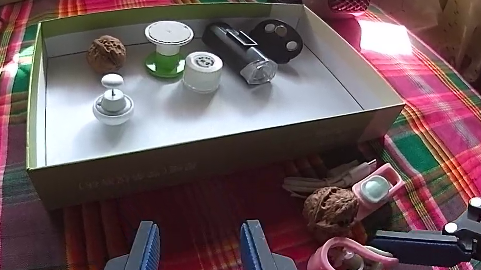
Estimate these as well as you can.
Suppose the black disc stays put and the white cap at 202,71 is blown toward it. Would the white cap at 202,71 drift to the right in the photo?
yes
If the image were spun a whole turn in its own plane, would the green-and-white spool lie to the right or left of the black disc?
left
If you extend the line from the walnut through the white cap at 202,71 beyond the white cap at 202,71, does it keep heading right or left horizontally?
right
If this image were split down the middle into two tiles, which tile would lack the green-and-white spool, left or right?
right
